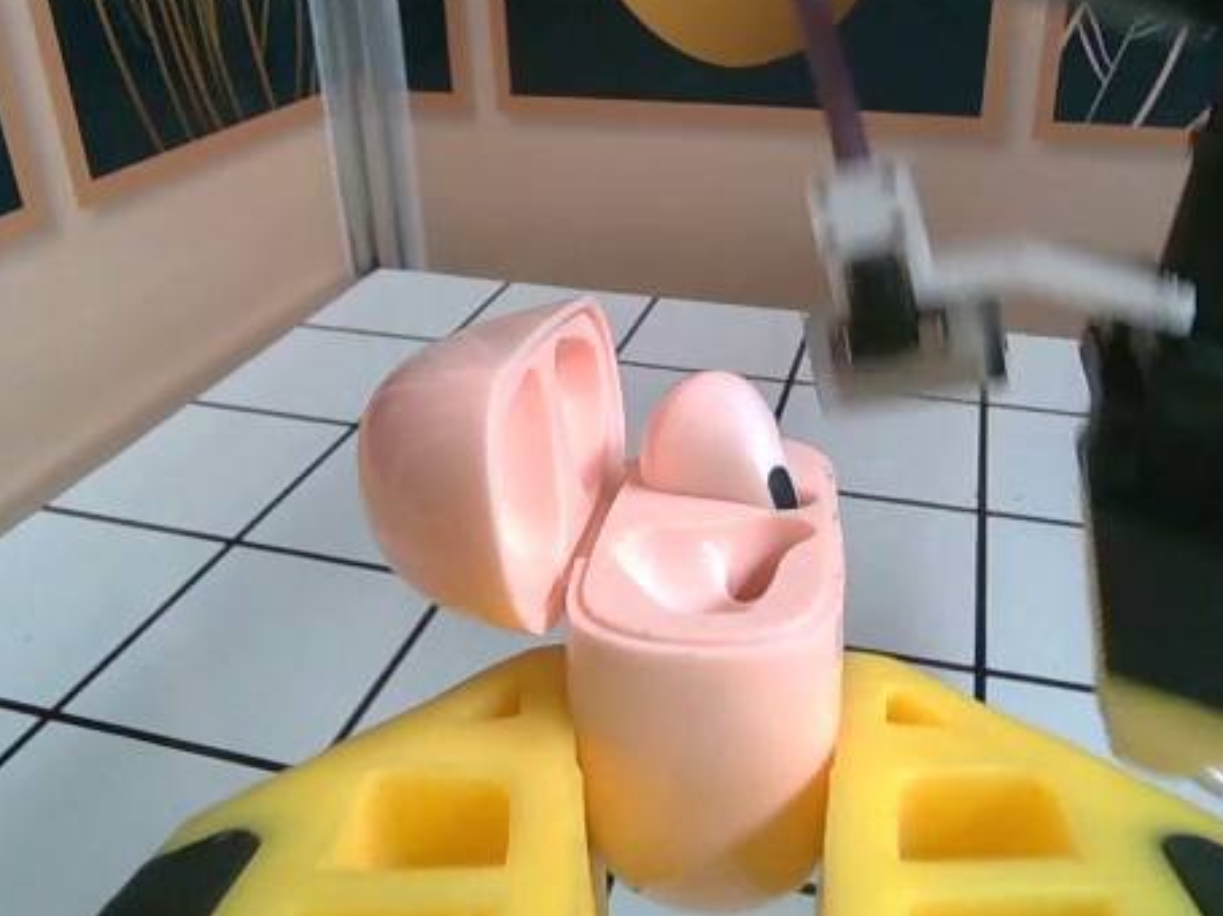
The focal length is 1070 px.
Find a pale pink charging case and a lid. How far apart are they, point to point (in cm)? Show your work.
Pale pink charging case: pixel (510, 507), depth ≈ 8.2 cm
Lid: pixel (494, 440), depth ≈ 8.0 cm
Difference in the image plane ≈ 0.5 cm
Depth difference = 8.2 − 8.0 = 0.2 cm
Total distance = √(difference in the image plane² + depth difference²) = √(0.5² + 0.2²) = 0.5 cm
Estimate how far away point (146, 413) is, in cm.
58.4
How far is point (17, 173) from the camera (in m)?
0.49
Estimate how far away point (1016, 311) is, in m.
0.68
